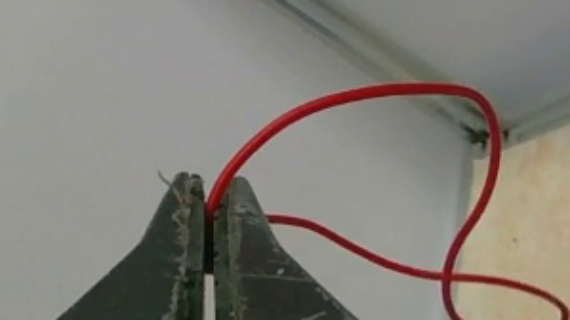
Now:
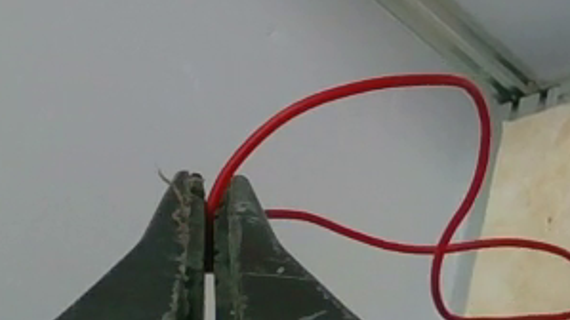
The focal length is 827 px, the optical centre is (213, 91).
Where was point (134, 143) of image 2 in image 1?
hidden
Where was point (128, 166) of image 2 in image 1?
hidden
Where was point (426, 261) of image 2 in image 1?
[420, 281]
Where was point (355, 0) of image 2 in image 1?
[343, 70]
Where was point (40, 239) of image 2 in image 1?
hidden
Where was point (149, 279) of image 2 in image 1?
on the gripper
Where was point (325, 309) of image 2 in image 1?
on the gripper
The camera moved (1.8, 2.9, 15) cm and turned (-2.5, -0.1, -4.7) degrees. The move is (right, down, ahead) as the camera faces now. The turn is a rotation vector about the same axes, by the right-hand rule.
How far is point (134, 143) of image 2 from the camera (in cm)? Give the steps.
Match in image 1: hidden, so can't triangulate
Estimated depth ≈ 54.9 cm
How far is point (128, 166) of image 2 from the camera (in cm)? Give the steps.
Match in image 1: hidden, so can't triangulate
Estimated depth ≈ 54.2 cm
